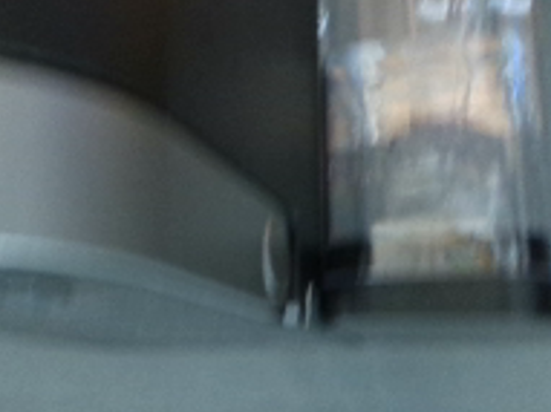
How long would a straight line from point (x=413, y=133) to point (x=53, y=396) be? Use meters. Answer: 0.325 m
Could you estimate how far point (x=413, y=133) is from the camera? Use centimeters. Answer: 30.0 cm
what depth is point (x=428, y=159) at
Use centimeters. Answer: 29.5 cm
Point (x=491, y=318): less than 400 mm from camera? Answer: yes
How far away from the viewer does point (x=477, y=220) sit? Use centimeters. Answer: 28.1 cm
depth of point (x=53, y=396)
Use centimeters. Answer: 53.2 cm
